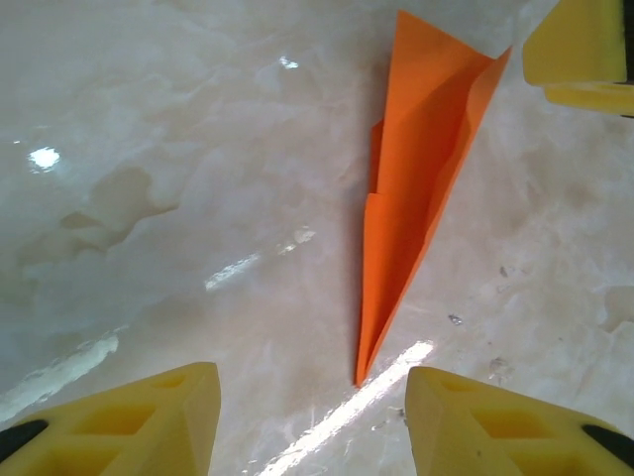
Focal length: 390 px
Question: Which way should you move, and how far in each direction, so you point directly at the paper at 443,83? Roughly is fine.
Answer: 7cm right / 6cm up

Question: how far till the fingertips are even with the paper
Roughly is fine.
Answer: About 17cm

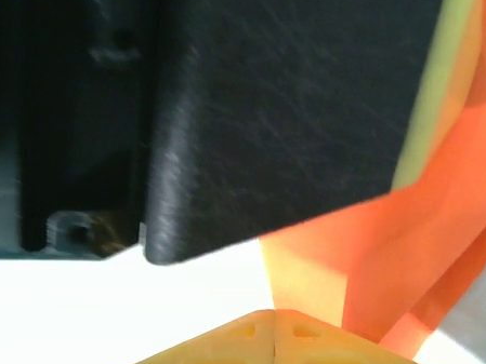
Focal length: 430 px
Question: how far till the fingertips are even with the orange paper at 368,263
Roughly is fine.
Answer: About 2cm

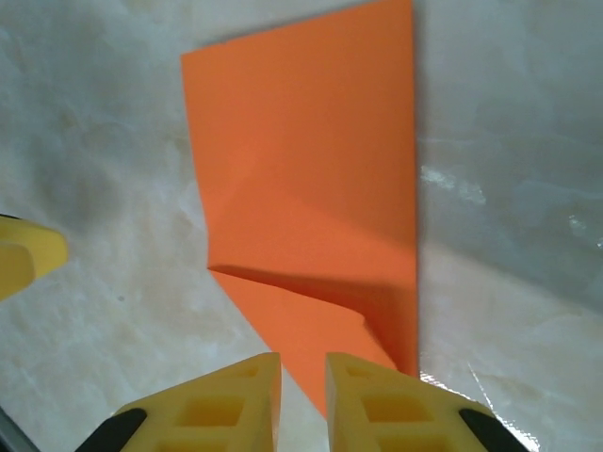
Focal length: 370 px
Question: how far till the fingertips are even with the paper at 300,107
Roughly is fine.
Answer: About 8cm

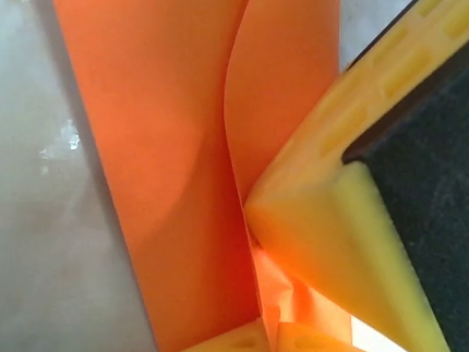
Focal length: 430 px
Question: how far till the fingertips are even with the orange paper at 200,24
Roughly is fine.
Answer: About 2cm

